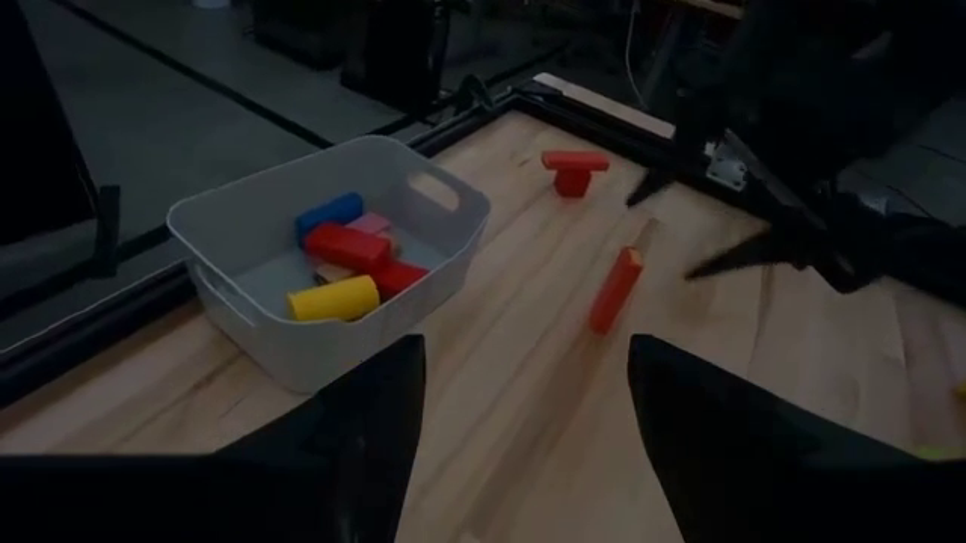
(1) The red block located at x=353, y=249 is how far from the camera?
Solution: Approximately 0.381 m
(2) right of the claw: the red block located at x=353, y=249? Yes or no?
Solution: No
